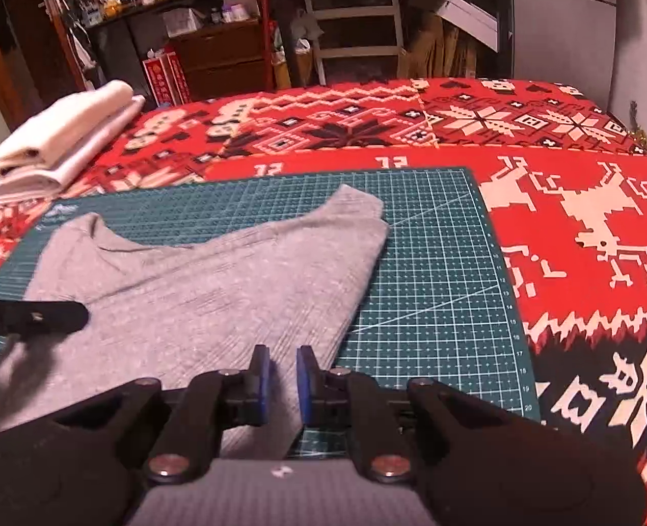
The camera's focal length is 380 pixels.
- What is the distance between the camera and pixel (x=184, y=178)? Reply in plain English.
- Along the camera's viewing axis, pixel (x=184, y=178) is 0.383 m out.
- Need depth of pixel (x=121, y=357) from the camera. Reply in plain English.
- The range from the camera to pixel (x=121, y=357) is 0.195 m.
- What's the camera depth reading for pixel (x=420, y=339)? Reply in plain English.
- From the viewpoint of this photo, pixel (x=420, y=339) is 0.204 m away.
